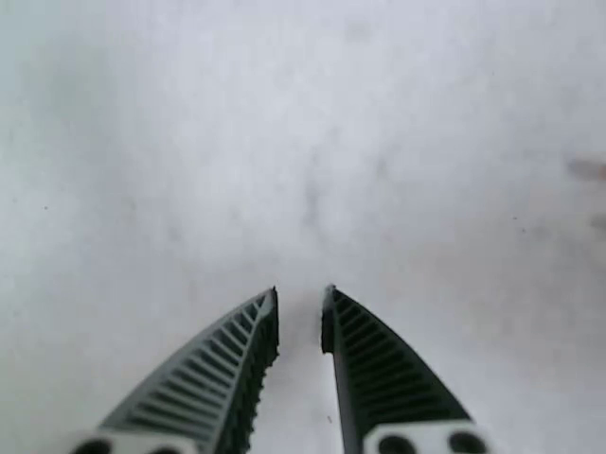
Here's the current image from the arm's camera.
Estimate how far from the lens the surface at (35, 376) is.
roughly 5.8 inches
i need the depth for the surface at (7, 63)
roughly 5.9 inches
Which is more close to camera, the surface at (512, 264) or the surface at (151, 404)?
the surface at (151, 404)
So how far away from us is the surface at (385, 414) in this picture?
roughly 3.3 inches
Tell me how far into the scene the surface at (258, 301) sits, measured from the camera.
roughly 4.8 inches
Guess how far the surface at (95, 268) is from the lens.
roughly 5.7 inches
